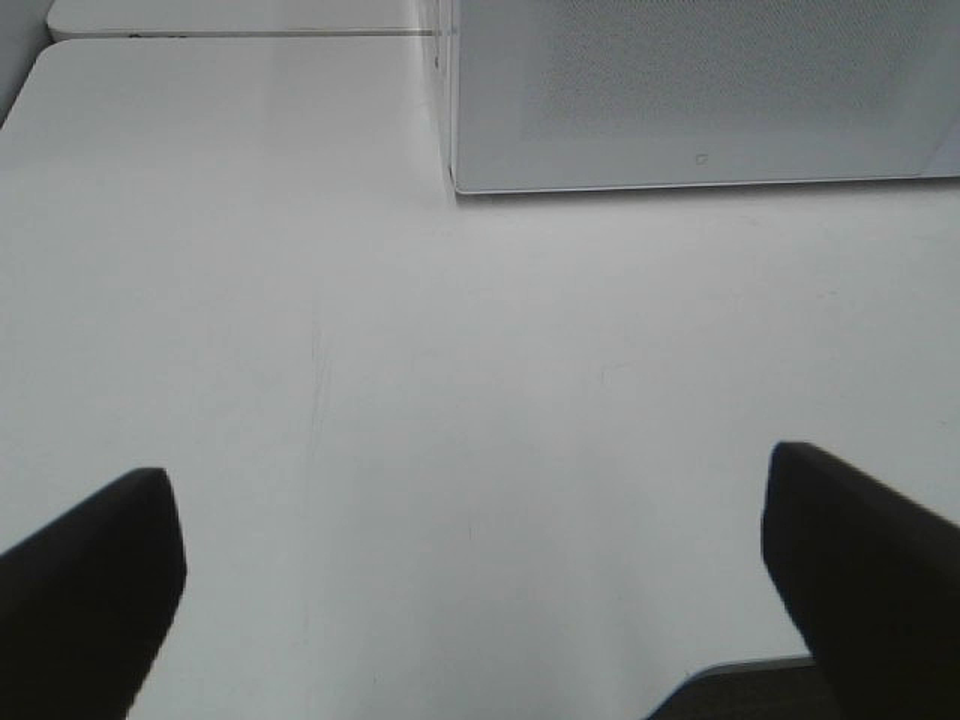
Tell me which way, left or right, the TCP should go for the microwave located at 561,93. Right
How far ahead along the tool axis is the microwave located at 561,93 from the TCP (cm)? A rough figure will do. Around 40 cm
